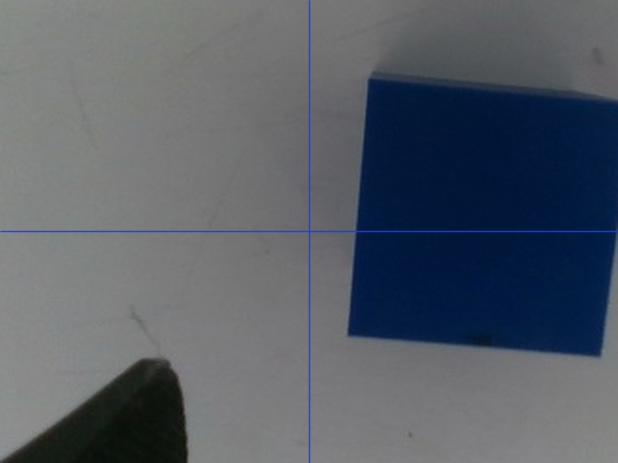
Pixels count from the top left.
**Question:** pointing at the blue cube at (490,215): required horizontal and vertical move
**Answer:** right: 0.4 in, up: 0.4 in

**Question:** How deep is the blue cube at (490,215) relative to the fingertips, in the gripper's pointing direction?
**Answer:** 2.1 in

